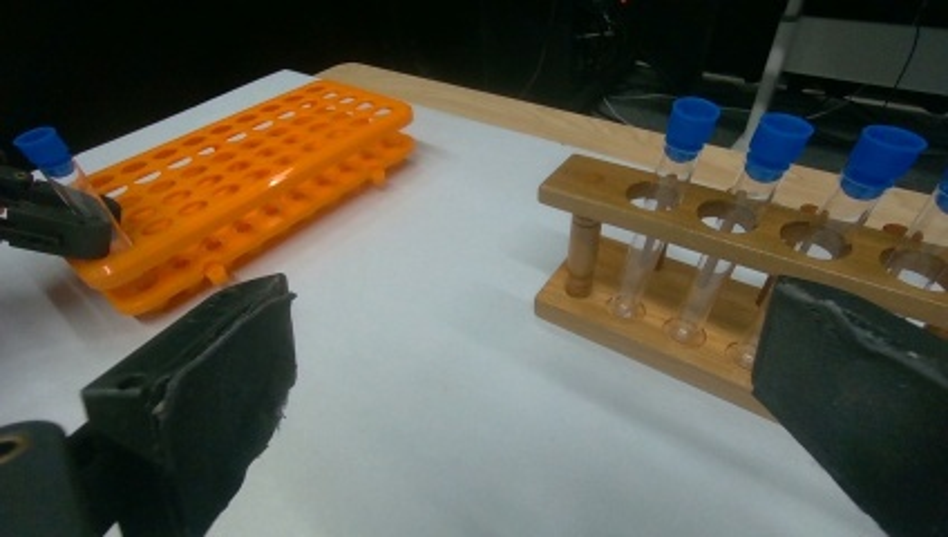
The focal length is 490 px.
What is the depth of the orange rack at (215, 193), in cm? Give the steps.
True size ~ 23.5 cm
Edge pixels: (73, 264), (411, 121)
Apparent size = sqrt((411 - 73)**2 + (264 - 121)**2) = 367 px
Distance = focal length * true size / apparent size = 490 * 23.5 / 367 = 31.4 cm
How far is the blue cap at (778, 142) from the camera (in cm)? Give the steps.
True size ~ 2.3 cm
Edge pixels: (760, 179), (792, 115)
Apparent size = sqrt((792 - 760)**2 + (179 - 115)**2) = 72 px
Distance = focal length * true size / apparent size = 490 * 2.3 / 72 = 15.7 cm
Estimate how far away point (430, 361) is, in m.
0.254
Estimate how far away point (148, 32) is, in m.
1.007
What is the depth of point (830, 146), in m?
1.528
